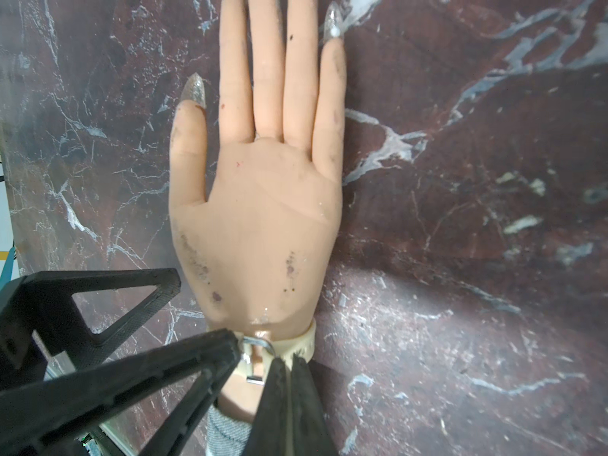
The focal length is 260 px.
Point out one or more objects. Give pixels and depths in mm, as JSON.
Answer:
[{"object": "buckle", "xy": [258, 344], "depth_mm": 115}, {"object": "watch", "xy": [302, 342], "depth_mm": 121}]

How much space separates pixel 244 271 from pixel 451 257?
3.63 inches

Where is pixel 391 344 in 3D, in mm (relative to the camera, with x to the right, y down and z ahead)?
(44, 55, 136)

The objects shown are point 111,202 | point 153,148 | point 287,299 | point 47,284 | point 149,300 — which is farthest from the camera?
point 111,202

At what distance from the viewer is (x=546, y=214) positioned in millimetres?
102

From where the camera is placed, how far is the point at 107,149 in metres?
0.224

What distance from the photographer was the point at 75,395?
6.7 cm

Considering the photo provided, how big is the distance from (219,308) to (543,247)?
0.134 metres

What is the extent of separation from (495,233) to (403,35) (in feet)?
0.283

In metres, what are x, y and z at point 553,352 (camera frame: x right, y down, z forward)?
(0.097, 0.045, 0.108)

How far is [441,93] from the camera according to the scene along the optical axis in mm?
109

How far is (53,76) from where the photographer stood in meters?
0.250

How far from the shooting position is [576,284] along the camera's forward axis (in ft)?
0.334

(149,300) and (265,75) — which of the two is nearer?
(265,75)

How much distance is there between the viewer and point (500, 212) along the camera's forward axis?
108mm

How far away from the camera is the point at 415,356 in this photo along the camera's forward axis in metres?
0.132

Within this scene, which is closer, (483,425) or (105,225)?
(483,425)

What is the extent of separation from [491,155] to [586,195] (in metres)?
0.031
